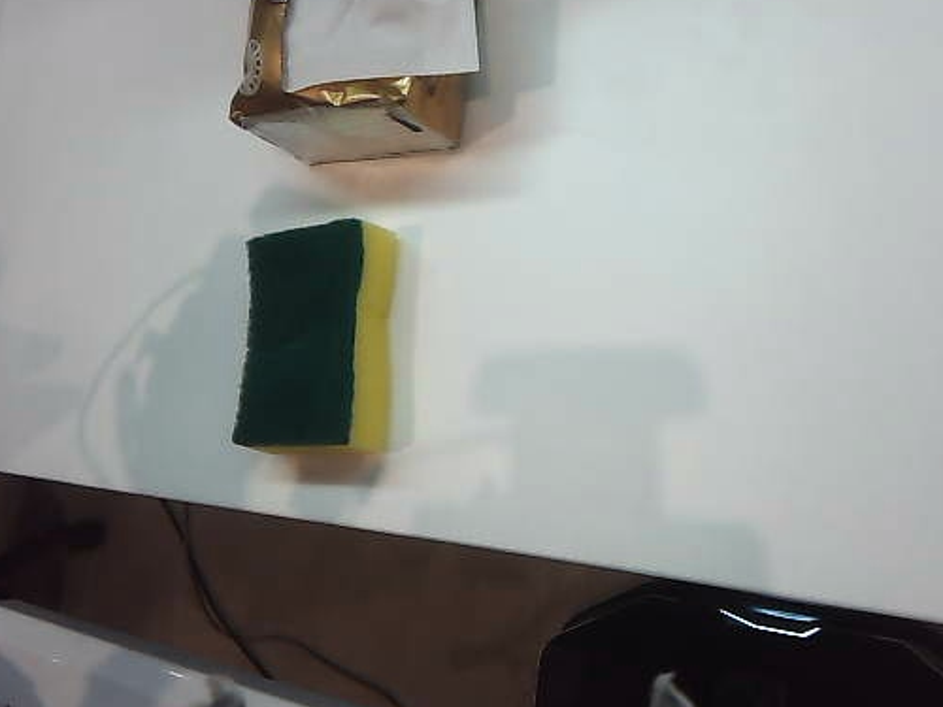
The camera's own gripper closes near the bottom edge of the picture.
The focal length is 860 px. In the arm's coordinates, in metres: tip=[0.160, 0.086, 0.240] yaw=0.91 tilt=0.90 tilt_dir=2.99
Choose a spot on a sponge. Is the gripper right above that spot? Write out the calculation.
Sponge: at (315, 338)
Where the gripper would land: (868, 602)
Error right in the image ≈ -0.222 m
Error up in the image ≈ 0.103 m
Image right, in the arm's axes = (cos(yaw), sin(yaw)) = (cos(0.91), sin(0.91)) = (0.614, 0.790)
Image up, in the arm's axes = (-sin(yaw), cos(yaw)) = (-0.790, 0.614)
Move = error right × image right + error up × image up = -0.222 × (0.614, 0.790) + 0.103 × (-0.790, 0.614) = (-0.218, -0.112) m
Target = tip + move = (0.160, 0.086) + (-0.218, -0.112) = (-0.058, -0.026) m
Length of the move = √((-0.218)² + (-0.112)²) = 0.245 m
Lined up (within 0.02 m)? 0.245 ≥ 0.02, so no
